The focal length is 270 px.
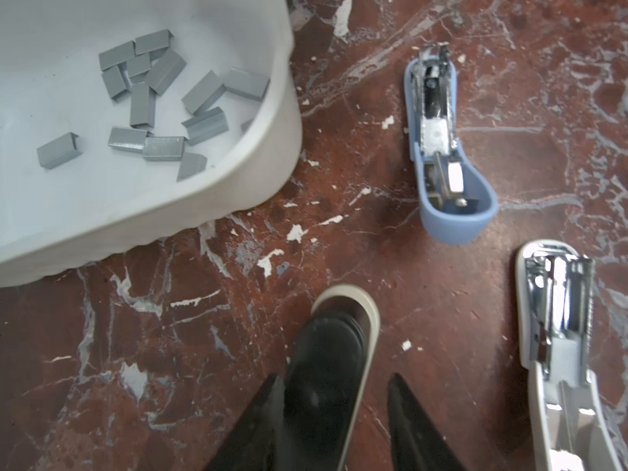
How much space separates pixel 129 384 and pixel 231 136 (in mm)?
151

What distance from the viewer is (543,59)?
5.56 inches

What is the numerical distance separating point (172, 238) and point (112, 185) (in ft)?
0.18

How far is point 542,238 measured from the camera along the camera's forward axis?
5.15 inches

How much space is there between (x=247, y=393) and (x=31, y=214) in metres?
0.18

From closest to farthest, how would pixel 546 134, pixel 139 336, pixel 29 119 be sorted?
pixel 546 134, pixel 139 336, pixel 29 119

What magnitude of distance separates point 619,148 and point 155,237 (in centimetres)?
25.6

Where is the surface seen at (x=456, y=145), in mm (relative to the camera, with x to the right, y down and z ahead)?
(71, -42, 129)

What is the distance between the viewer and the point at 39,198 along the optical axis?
0.645 feet

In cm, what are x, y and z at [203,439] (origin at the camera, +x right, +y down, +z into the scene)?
(-6.0, 10.6, 15.6)

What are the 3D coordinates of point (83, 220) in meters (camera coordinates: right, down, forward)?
(-0.084, -0.005, 0.107)

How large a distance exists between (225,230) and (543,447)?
18.1cm

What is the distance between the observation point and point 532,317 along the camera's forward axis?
0.12 meters

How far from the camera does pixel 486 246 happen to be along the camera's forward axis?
0.447ft

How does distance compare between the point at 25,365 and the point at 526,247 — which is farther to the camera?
the point at 25,365

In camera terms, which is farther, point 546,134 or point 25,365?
point 25,365

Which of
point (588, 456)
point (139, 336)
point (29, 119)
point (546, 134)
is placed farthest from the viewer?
point (29, 119)

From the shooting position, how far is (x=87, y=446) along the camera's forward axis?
0.557 feet

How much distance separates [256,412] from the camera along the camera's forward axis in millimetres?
76

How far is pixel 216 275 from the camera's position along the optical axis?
0.546ft

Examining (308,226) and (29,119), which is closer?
(308,226)

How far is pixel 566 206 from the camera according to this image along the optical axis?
5.12 inches

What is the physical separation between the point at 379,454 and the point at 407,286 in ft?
0.26
